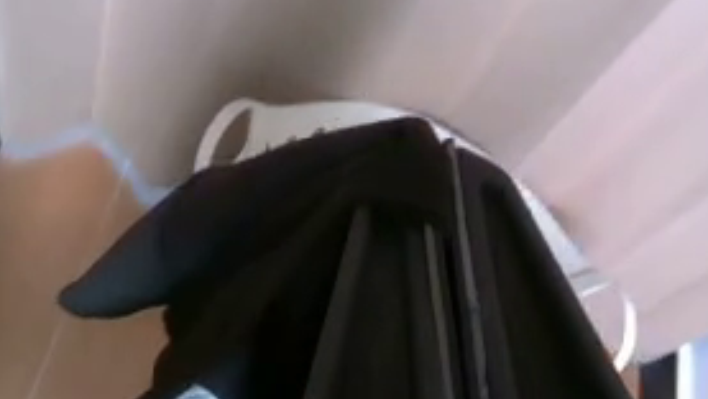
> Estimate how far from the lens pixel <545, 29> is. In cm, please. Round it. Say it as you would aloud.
eighty centimetres
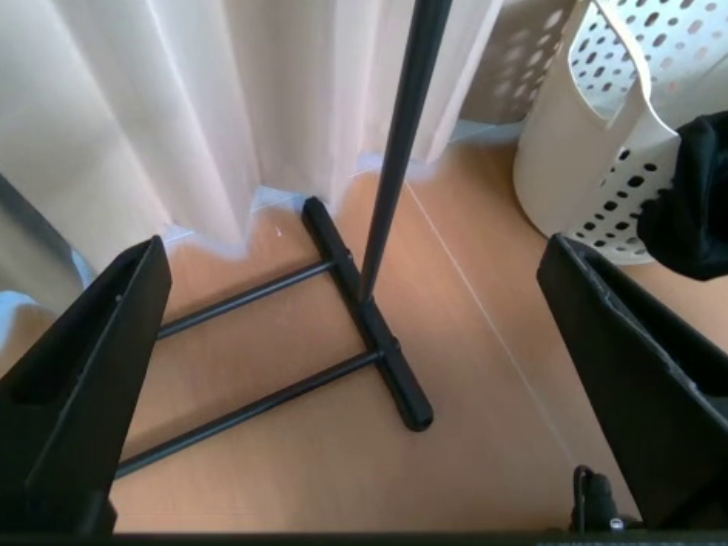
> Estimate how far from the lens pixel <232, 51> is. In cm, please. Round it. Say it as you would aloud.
sixty centimetres
